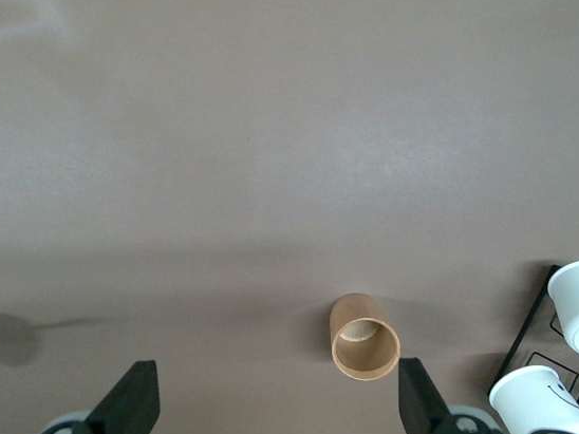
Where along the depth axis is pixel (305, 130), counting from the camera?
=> 60.3 centimetres.
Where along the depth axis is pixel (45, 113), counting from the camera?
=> 63.0 centimetres.
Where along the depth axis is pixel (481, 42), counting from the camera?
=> 57.5 centimetres.
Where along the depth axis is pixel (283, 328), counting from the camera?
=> 62.6 centimetres.
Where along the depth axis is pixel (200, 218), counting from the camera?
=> 62.3 centimetres.
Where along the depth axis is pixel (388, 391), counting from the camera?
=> 62.0 centimetres.
